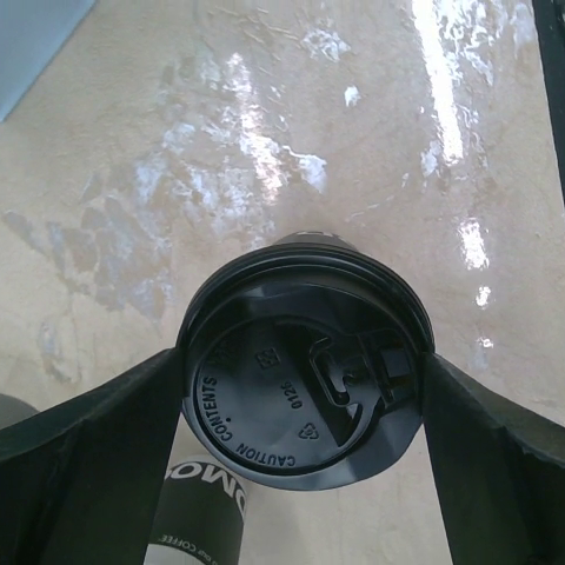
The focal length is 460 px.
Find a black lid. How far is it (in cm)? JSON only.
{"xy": [304, 336], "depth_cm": 14.0}
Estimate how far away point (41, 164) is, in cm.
27.9
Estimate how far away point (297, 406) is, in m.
0.148
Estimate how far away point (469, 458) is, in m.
0.097
